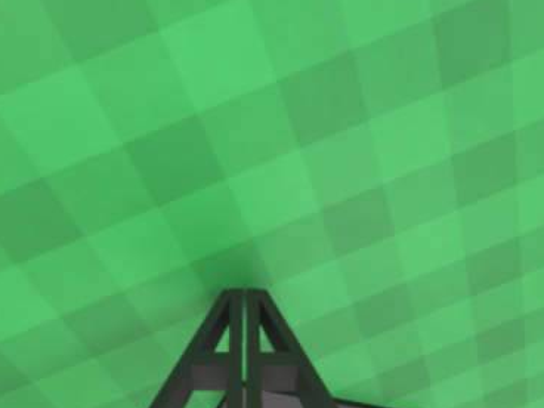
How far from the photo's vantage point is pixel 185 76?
0.072 m

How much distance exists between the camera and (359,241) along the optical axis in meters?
0.099

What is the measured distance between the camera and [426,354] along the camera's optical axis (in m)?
0.125

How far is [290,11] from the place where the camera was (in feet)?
0.231

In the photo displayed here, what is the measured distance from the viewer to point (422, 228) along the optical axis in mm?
101

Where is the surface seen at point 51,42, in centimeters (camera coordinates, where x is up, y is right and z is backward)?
(2.5, -3.4, -6.5)

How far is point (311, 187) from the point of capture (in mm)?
89

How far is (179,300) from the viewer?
9.7cm

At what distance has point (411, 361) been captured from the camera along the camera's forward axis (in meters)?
0.125

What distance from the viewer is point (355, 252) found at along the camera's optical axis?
10.0 cm
